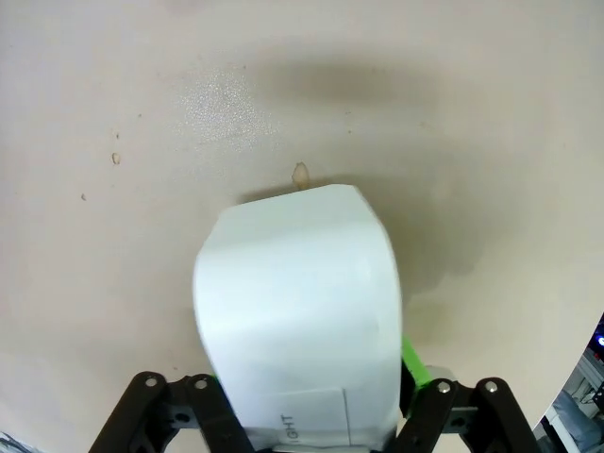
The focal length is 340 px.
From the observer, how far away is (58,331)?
16.3 centimetres

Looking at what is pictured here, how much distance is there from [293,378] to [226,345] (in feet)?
0.062

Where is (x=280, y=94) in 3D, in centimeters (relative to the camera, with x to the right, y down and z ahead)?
(-0.8, -5.1, 11.9)

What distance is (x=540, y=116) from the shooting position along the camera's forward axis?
122 millimetres

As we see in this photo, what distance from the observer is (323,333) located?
0.077 meters

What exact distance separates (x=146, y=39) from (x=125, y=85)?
20 millimetres

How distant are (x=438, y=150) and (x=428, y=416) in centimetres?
9.9

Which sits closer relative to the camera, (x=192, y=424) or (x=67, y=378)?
(x=192, y=424)

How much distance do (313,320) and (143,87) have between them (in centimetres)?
10.8

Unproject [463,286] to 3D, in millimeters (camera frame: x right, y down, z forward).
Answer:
(79, 26, 155)

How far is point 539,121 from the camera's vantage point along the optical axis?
0.404 feet

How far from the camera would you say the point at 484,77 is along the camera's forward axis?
0.382 ft

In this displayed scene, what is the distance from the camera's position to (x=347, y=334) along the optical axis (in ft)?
0.253

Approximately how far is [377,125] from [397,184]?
2.5cm

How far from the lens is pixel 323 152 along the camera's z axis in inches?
5.05

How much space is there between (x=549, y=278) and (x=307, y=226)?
15.9cm

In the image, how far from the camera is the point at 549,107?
12.0 centimetres

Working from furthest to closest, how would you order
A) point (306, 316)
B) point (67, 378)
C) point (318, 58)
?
point (67, 378) > point (318, 58) > point (306, 316)

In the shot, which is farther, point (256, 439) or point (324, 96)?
point (324, 96)

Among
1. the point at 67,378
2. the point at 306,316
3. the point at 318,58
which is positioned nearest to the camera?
the point at 306,316

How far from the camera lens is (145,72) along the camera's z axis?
0.113 meters

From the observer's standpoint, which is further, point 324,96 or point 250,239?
point 324,96

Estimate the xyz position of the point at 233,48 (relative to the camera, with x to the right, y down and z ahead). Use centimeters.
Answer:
(-2.6, -6.8, 11.2)
